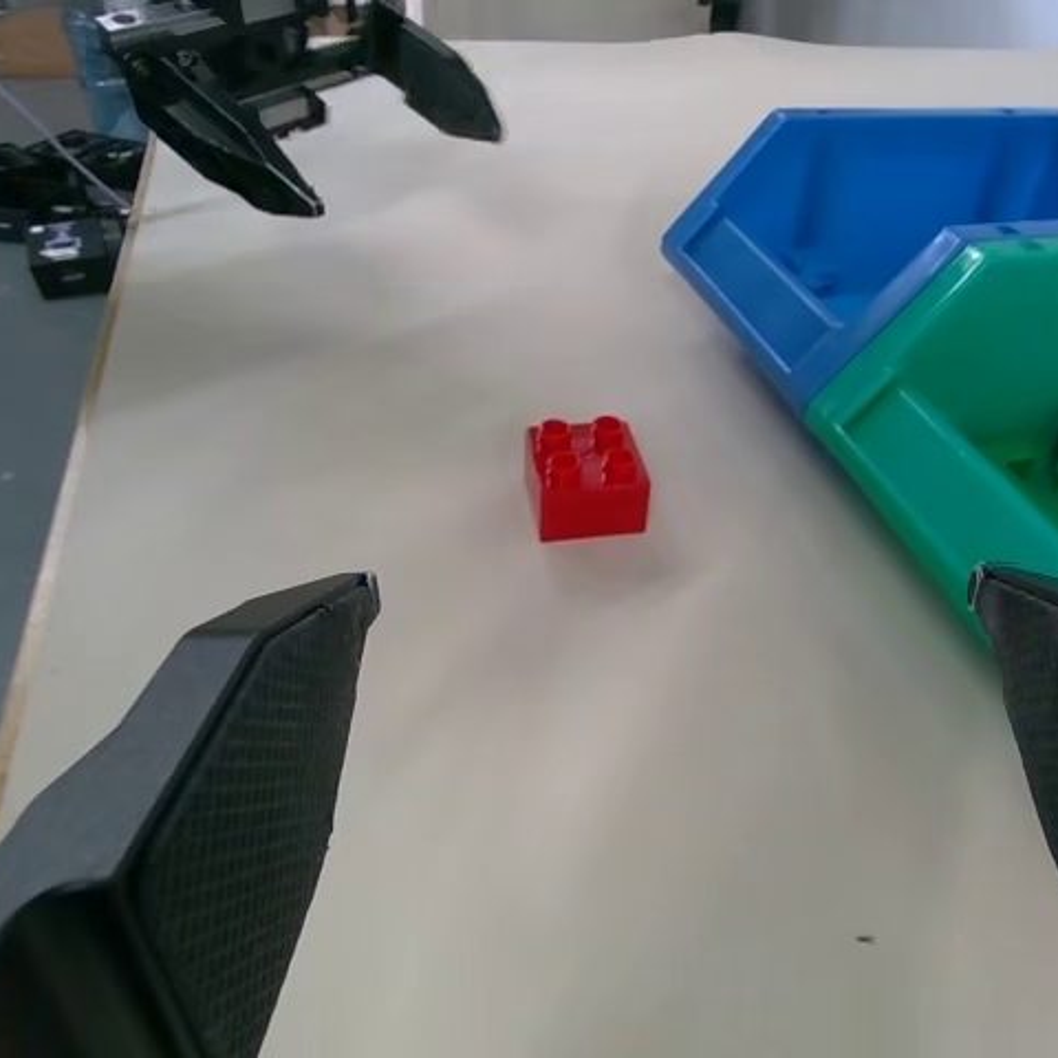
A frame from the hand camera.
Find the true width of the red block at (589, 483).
~34 millimetres
